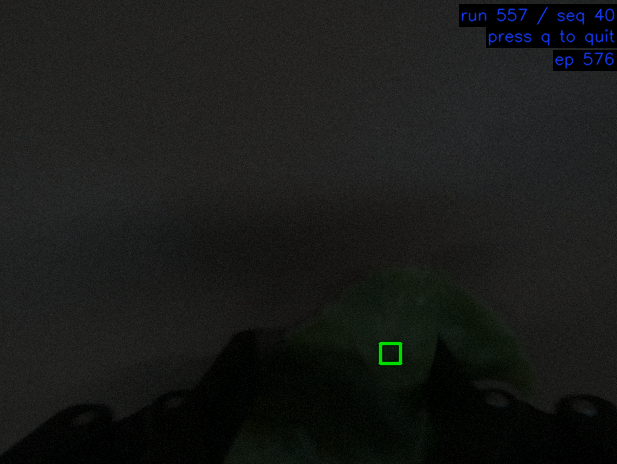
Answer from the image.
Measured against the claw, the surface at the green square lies right.
